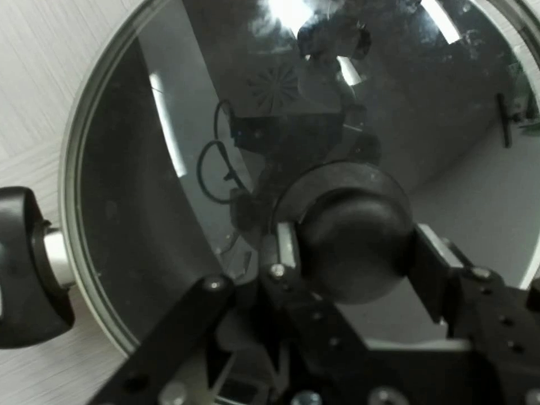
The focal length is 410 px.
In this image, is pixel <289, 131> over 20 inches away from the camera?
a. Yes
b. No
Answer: b. No
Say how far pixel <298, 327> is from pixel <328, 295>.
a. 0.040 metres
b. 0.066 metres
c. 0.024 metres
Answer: b. 0.066 metres
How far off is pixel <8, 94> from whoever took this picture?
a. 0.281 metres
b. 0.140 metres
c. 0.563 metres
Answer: a. 0.281 metres
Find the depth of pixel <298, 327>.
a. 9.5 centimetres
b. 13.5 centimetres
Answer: a. 9.5 centimetres
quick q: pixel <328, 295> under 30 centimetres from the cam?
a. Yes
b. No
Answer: a. Yes
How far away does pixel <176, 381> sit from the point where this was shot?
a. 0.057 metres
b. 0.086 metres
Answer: b. 0.086 metres
